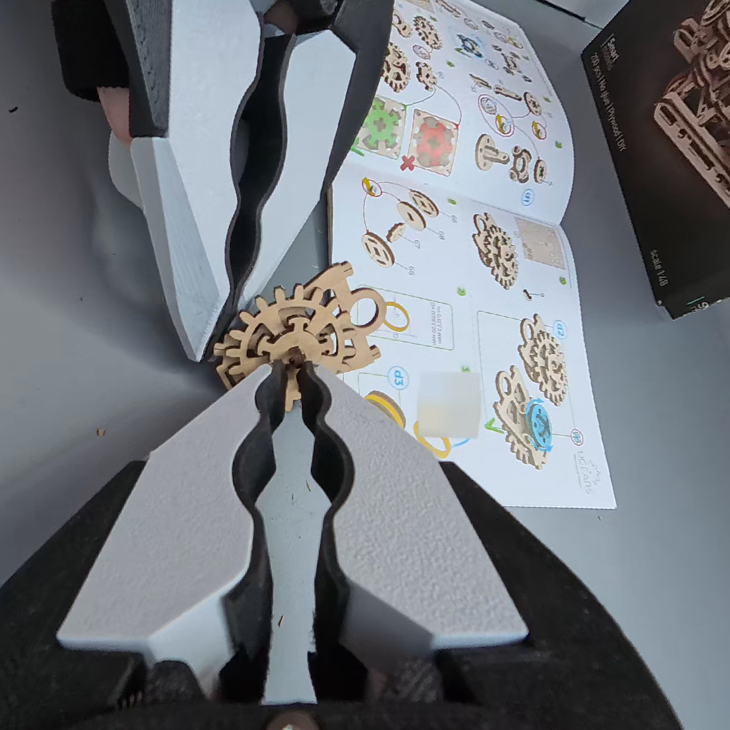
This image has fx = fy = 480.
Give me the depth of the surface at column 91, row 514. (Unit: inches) 2.9
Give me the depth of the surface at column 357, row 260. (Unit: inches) 8.1
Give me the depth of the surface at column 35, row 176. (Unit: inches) 6.1
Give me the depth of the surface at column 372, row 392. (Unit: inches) 7.5
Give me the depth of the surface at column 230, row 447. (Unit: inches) 3.7
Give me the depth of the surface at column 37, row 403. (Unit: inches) 5.2
